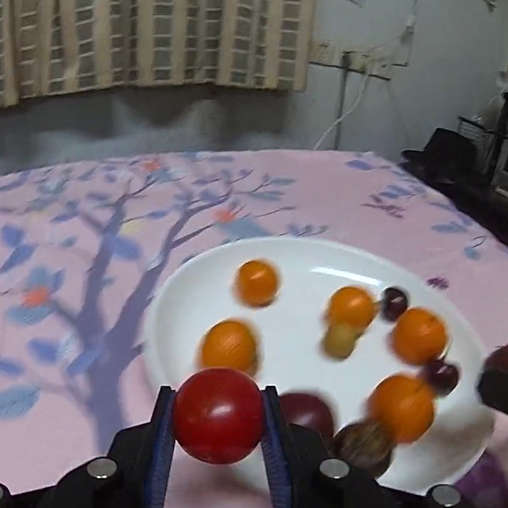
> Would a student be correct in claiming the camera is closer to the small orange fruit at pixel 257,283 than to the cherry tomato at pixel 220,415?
no
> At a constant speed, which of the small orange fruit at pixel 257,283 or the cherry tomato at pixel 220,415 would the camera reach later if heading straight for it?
the small orange fruit
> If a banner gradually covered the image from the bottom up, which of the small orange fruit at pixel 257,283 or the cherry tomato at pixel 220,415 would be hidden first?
the cherry tomato
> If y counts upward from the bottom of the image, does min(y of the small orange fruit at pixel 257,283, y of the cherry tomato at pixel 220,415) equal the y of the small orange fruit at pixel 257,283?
no
